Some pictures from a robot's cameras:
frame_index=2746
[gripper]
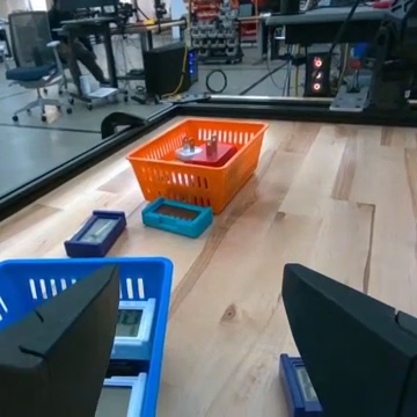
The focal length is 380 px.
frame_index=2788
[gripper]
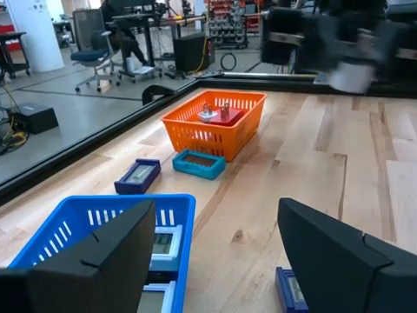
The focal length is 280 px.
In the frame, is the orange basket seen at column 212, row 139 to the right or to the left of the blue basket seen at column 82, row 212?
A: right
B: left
A

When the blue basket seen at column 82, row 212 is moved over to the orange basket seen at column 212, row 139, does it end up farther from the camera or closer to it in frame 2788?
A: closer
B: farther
B

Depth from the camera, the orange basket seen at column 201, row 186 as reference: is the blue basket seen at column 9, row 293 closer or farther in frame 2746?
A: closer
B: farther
A

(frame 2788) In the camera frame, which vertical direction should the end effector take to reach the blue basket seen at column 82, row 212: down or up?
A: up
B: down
B

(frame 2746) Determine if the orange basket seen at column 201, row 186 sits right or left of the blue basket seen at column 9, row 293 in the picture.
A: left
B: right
B

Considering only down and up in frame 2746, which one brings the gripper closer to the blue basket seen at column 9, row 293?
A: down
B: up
A

